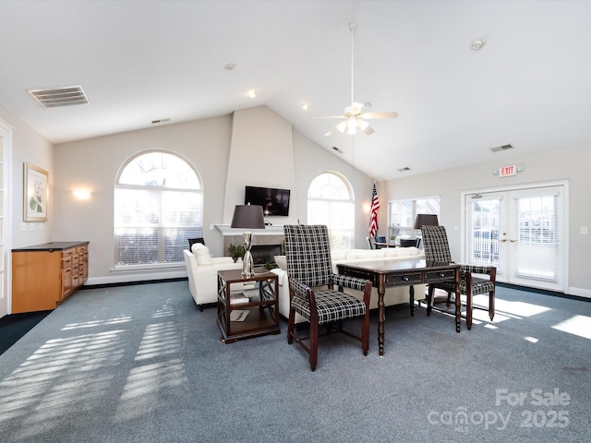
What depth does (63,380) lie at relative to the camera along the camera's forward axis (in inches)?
85.4

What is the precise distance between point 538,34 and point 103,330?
6.26 metres

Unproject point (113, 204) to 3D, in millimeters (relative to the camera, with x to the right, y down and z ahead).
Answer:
(-3761, -352, 5723)

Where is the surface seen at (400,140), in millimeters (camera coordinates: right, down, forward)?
(2437, -1879, 6453)

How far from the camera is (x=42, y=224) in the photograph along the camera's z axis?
188 inches

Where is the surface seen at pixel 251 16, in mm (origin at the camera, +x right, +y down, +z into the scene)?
(-507, -2374, 3207)

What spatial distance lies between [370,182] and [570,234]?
4.95 meters

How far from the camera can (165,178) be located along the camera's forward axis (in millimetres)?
6254

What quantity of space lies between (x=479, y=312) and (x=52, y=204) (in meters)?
7.49

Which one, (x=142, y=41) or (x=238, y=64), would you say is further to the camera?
(x=238, y=64)

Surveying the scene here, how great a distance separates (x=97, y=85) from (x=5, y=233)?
230 cm

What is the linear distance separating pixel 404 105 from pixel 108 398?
5.94 meters

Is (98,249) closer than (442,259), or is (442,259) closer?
(442,259)

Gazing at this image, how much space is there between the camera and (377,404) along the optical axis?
191 cm

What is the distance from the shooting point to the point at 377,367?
2.39 m

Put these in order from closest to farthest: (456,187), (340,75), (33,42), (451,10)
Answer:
(33,42)
(451,10)
(340,75)
(456,187)

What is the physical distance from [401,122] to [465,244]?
3237mm

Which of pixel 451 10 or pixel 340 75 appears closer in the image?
pixel 451 10

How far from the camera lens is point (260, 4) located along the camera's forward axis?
3.07 m

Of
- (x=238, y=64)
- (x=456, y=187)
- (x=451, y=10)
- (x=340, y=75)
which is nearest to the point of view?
(x=451, y=10)

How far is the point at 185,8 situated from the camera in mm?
2715

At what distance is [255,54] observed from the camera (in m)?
4.13

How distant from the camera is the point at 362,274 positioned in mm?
3000
